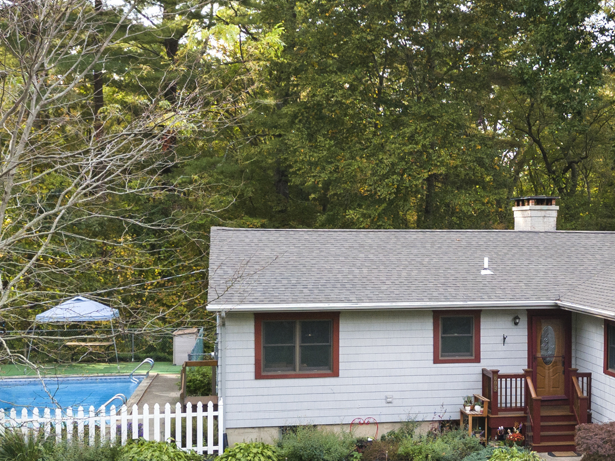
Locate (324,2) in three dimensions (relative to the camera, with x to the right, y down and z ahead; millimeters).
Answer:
(678, -7339, 27420)

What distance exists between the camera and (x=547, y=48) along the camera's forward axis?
25.4 m

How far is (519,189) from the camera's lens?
34.2 metres

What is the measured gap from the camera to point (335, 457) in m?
14.5

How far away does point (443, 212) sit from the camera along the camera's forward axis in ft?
91.2

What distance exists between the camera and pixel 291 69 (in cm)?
2847

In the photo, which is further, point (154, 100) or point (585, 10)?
point (585, 10)

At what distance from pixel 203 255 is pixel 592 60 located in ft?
43.6

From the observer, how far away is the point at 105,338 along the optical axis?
345 inches

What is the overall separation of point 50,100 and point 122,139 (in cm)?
103

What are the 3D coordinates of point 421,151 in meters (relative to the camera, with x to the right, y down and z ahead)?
(3.72, -2.52, 26.38)

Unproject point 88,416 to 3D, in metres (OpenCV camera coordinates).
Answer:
(-3.69, 3.27, 15.32)

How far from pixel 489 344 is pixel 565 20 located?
13.4 m

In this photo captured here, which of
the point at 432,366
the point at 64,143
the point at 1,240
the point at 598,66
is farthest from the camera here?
the point at 598,66

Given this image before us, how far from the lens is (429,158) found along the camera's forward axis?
26.3m

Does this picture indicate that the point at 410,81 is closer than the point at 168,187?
No

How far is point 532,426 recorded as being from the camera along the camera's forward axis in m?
15.0

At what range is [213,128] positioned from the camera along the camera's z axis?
473 inches

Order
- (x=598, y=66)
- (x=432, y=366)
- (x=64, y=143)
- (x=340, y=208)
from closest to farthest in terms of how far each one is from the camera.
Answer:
(x=64, y=143) → (x=432, y=366) → (x=598, y=66) → (x=340, y=208)

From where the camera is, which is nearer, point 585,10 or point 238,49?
point 238,49

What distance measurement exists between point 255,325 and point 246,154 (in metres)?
13.5

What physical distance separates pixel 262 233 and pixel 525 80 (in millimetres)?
12124

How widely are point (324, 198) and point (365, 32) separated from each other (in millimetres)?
6365
